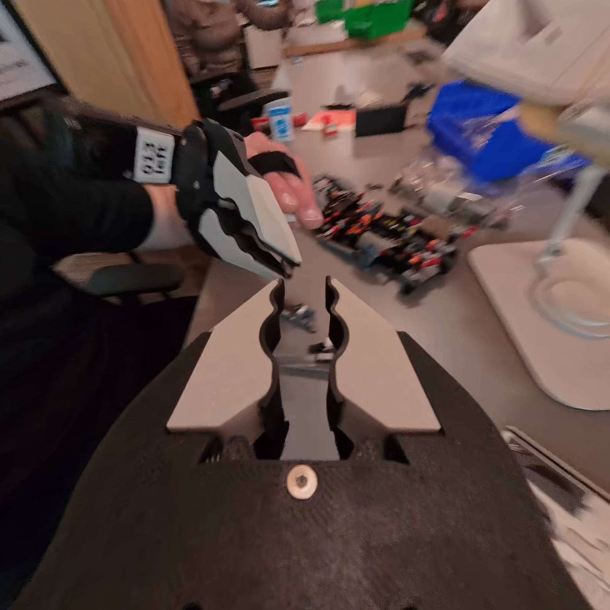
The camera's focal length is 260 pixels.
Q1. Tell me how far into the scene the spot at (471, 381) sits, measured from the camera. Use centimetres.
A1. 26.1

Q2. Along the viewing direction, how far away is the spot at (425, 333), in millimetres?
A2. 298

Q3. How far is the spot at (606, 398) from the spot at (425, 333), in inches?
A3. 6.3

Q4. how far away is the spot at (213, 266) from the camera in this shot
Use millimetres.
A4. 405

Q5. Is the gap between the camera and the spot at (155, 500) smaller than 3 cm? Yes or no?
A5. No

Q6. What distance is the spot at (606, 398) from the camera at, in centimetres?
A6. 23.7

